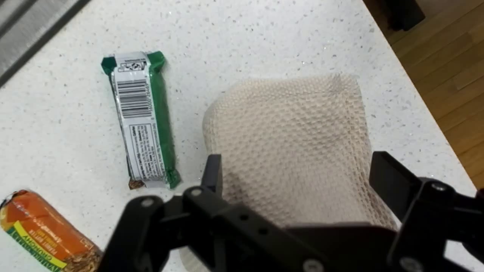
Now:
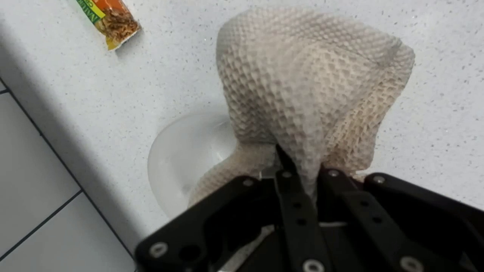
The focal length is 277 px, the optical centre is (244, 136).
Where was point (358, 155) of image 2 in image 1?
moved
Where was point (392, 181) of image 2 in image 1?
on the gripper
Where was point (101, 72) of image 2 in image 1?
out of view
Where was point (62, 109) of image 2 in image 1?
out of view
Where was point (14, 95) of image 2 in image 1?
out of view
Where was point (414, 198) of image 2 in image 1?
on the gripper
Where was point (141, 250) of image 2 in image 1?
on the gripper
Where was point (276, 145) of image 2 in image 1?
moved
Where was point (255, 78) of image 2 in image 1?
moved
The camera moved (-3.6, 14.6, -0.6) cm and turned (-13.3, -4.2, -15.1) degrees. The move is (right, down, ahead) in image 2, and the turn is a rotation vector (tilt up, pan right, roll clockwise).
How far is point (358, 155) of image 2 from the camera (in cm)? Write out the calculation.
Same point in image 1: it moved, so can't triangulate
Depth by eye ~ 16.0 cm
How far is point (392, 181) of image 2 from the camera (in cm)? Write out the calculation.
Same point in image 1: it moves with the camera, so can't triangulate
Depth by eye ~ 12.0 cm
